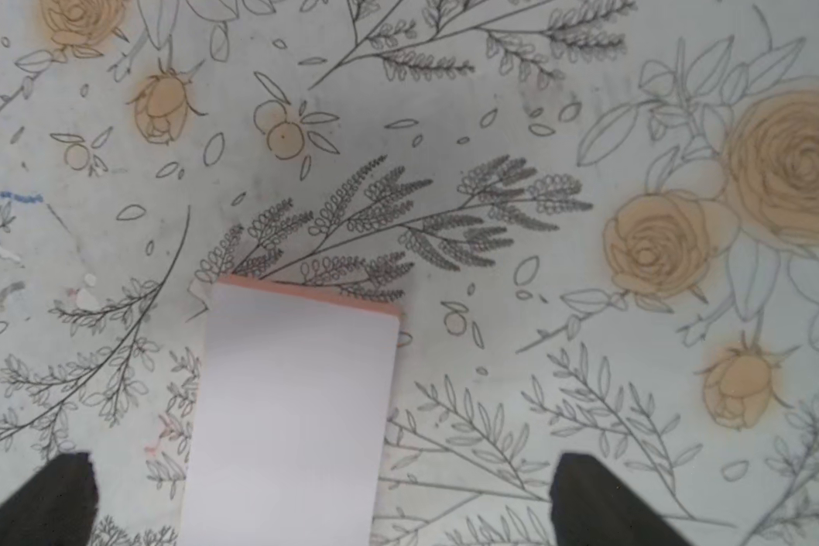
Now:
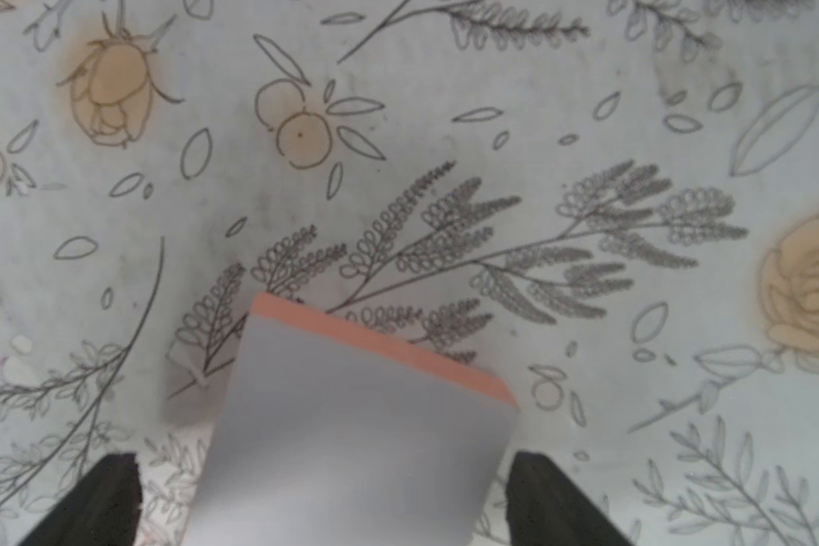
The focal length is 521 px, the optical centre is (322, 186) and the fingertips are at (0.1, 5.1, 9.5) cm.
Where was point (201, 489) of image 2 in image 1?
[200, 395]
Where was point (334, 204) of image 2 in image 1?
[304, 183]
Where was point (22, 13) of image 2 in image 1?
[107, 58]
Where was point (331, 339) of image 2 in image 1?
[277, 294]
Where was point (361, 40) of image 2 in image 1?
[323, 75]
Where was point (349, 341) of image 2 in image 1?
[291, 293]
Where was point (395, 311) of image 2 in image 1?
[346, 260]
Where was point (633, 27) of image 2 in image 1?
[504, 66]
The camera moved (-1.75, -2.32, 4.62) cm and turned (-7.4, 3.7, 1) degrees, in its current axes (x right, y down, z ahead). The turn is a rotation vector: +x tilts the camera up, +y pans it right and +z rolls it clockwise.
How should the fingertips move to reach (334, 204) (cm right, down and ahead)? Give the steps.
Match in image 1: (304, 183)
Lens distortion: small
Corrected for the turn = (304, 183) rotated by (7.4, -3.7, -1) degrees = (269, 116)
Disparity in y = 116 - 204 = -88 px
Pixels from centre = 116 - 186 = -70 px
Depth = (focal length × move down - pixels from centre × move ahead) / disparity = (521 × (-2.32) - (-70) × 4.62) / (-88) = (-1208.72 - (-323.4)) / (-88) = -885.32 / (-88) = 10.1 cm
Right of the camera = (x - centre x) × depth / focal length = (334 - 322) × 10.1 / 521 = 0.2 cm
Down from the camera = (y - centre y) × depth / focal length = (204 - 186) × 10.1 / 521 = 0.3 cm
Offset = (right, down, depth) - fingertips = (0.2, 0.3, 10.1) - (0.1, 5.1, 9.5) = (0.1, -4.8, 0.6) cm
Would the fingertips close on that exact spot? no
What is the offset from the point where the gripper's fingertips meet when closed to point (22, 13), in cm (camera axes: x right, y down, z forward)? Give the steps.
Match in image 1: (107, 58)
Lens distortion: small
Corrected for the turn = (107, 58) rotated by (7.4, -3.7, -1) degrees = (53, -17)
Disparity in x = 53 - 22 = 31 px
Pixels from centre = 53 - 322 = -269 px
Depth = (focal length × move right - pixels from centre × move ahead) / disparity = (521 × (-1.75) - (-269) × 4.62) / 31 = (-911.75 - (-1242.78)) / 31 = 331.03 / 31 = 10.7 cm
Right of the camera ≈ -6.2 cm
Down from the camera ≈ -3.3 cm
Offset = (right, down, depth) - fingertips = (-6.2, -3.3, 10.7) - (0.1, 5.1, 9.5) = (-6.3, -8.4, 1.2) cm
Would the fingertips close on that exact spot? no
